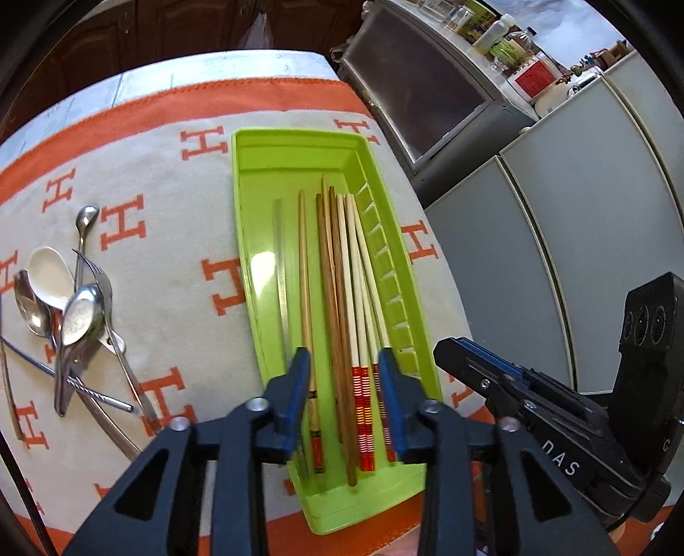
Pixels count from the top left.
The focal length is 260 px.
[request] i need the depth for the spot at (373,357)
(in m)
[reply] about 0.205 m
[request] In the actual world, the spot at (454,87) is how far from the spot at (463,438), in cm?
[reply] about 67.4 cm
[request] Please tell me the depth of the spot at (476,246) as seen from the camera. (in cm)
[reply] about 56.2 cm
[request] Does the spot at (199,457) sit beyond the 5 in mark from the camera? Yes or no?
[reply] no
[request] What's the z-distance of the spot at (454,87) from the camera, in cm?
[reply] about 43.4 cm
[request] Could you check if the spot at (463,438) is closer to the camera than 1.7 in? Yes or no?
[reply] no
